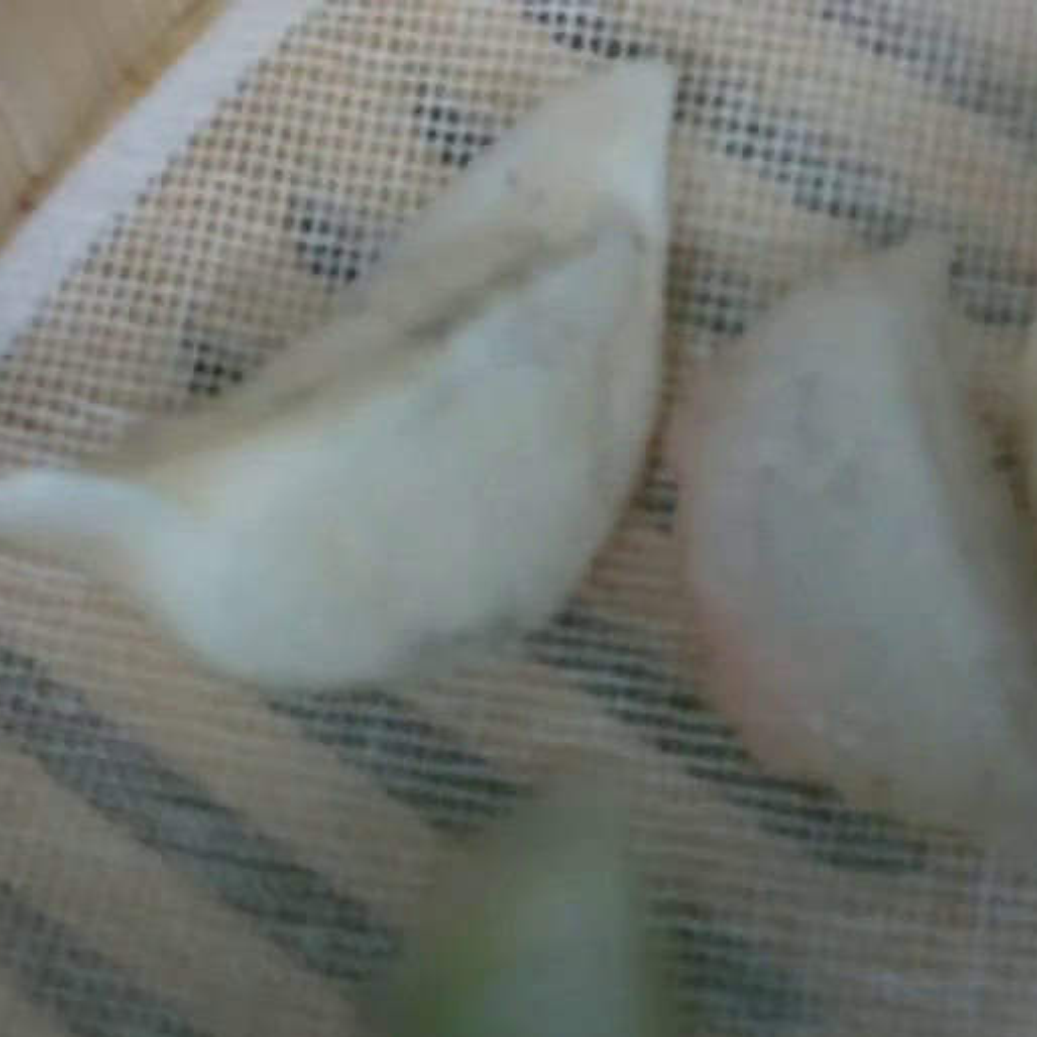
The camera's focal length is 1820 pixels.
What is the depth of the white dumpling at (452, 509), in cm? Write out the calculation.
Actual size ~ 2.5 cm
Edges: (327, 319), (530, 627)
Apparent size = sqrt((530 - 327)**2 + (627 - 319)**2) = 369 px
Distance = focal length * actual size / apparent size = 1820 * 2.5 / 369 = 12.3 cm
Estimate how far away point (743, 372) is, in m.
0.121
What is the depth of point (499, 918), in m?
0.114
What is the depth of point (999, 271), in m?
0.134
